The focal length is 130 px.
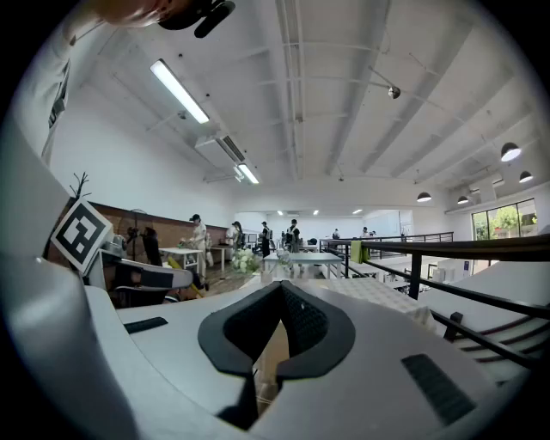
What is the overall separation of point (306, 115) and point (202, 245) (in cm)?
323.0

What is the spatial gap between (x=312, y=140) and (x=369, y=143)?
1454 millimetres

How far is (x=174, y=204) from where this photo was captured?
2.24m

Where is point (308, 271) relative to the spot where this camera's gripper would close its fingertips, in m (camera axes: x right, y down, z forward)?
(0.711, 1.410, 3.309)

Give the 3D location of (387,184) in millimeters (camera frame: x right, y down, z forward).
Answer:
(3604, -1206, 3701)

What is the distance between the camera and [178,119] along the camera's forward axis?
1525 millimetres

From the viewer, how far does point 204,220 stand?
320.5cm

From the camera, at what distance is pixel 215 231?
3.61m

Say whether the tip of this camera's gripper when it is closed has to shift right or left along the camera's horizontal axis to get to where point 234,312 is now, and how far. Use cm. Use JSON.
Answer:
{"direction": "left", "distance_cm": 2.0}

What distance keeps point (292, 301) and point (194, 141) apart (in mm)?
3183

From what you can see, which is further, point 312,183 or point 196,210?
point 312,183

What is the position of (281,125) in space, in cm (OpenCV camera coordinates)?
(-2.4, -183.6, 223.3)

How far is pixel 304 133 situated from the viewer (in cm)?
243.4

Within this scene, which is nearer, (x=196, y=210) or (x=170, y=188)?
(x=170, y=188)

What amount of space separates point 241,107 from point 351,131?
2.22 m

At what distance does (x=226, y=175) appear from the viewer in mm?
3268

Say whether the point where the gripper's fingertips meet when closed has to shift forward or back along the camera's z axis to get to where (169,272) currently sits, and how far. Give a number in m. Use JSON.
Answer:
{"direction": "forward", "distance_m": 0.029}

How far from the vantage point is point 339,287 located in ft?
2.29

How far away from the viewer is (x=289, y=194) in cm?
444.3

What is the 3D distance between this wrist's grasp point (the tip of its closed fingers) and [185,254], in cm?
243.1

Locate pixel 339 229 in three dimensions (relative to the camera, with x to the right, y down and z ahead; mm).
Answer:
(2070, 387, 4473)

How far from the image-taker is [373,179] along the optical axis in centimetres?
381.7

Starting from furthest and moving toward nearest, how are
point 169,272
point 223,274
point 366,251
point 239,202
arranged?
1. point 239,202
2. point 223,274
3. point 366,251
4. point 169,272

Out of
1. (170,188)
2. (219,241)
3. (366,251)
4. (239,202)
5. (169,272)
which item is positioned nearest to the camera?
(169,272)

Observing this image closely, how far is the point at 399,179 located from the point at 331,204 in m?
2.71

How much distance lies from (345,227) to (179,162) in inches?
207.70

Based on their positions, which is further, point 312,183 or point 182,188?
point 312,183
